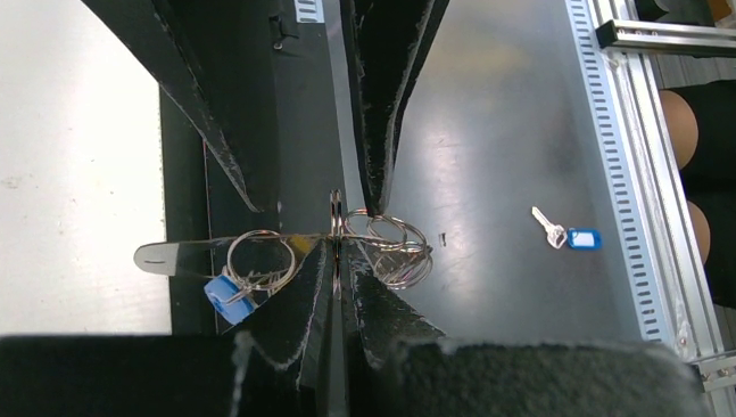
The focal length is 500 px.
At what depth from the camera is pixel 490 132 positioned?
564 mm

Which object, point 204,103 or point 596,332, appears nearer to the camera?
point 204,103

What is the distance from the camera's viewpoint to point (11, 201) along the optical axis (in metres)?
0.38

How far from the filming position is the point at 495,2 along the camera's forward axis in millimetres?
610

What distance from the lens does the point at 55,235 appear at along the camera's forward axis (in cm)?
38.2

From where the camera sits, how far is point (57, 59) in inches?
16.04

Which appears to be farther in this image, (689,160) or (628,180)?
(689,160)

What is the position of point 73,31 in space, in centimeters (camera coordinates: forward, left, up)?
(41.7, 26.1, 15.6)

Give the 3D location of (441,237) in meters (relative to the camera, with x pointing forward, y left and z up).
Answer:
(0.510, -0.075, -0.029)

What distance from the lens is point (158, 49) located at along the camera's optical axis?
0.322 ft

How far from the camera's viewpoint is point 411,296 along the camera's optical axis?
0.48 metres

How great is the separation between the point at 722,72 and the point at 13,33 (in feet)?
3.59

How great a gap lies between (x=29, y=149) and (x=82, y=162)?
4.1 centimetres

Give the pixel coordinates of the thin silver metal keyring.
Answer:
(394, 253)

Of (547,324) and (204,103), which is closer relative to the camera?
(204,103)

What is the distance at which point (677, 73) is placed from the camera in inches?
33.87

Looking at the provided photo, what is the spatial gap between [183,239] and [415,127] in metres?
0.26

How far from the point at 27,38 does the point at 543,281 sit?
550 millimetres
